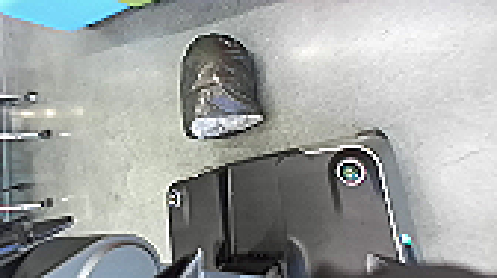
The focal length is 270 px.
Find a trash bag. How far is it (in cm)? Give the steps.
Location: (220, 104)
Endpoints: (182, 90), (255, 79)
Span in the image = sqrt((255 - 182)^2 + (90 - 79)^2) = 74 px
Actual span: about 24.2 cm
Distance from the camera = focal length * actual span / span in the image = 270 * 24.2 / 74 = 88.3 cm
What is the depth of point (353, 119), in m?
0.81
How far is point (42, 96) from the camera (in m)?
1.97
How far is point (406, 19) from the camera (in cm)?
73.2
